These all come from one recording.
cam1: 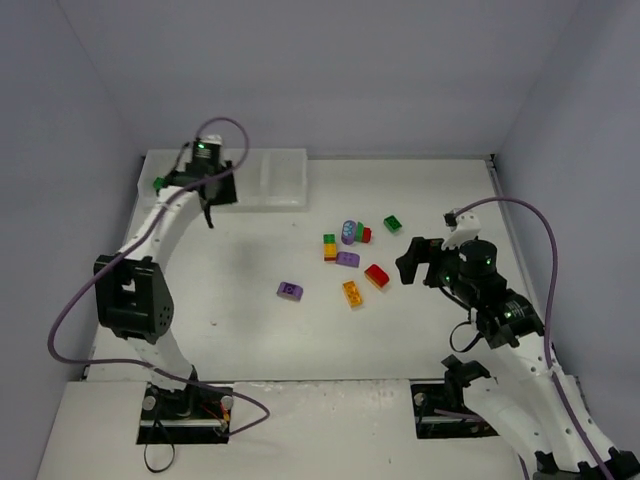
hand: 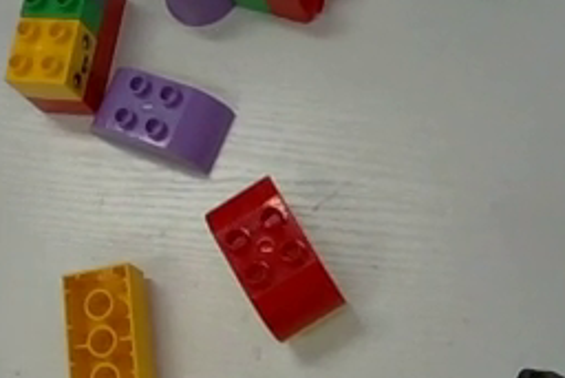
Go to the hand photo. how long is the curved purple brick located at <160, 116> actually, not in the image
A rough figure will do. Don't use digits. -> Six centimetres
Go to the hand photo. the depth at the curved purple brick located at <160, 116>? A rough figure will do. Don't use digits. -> Thirty-nine centimetres
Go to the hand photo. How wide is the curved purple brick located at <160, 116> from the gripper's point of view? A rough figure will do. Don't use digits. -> Three centimetres
